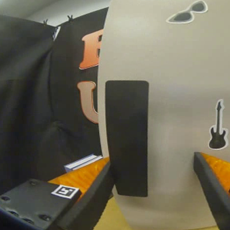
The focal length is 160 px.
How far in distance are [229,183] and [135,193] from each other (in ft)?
0.286

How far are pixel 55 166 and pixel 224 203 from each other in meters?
0.982

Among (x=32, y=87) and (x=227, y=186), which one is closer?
(x=227, y=186)

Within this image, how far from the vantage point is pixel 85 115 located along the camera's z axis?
2.755 ft

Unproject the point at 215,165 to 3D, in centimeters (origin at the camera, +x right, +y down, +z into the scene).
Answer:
(7.7, 4.9, 10.6)

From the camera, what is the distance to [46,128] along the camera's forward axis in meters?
0.951

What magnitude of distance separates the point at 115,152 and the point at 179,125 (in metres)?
0.065

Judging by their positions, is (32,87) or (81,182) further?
(32,87)

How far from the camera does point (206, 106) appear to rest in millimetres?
129

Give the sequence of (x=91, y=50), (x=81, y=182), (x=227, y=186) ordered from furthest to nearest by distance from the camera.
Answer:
1. (x=91, y=50)
2. (x=81, y=182)
3. (x=227, y=186)

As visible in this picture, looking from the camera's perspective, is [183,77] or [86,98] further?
[86,98]

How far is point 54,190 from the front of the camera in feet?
0.276

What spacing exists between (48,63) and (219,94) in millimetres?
1126

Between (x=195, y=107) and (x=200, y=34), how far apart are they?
0.272ft

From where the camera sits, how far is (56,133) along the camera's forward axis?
94.3cm

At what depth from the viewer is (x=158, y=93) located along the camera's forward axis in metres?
0.143

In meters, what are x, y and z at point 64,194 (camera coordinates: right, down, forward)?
(-0.032, 0.052, 0.081)

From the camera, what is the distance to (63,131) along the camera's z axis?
37.28 inches

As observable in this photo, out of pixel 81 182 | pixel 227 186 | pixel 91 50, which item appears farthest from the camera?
pixel 91 50

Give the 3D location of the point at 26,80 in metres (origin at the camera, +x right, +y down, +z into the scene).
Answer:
(-0.592, -0.229, 0.918)

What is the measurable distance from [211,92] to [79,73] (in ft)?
2.693

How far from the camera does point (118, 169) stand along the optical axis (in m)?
0.133

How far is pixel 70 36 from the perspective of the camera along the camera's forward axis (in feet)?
3.134
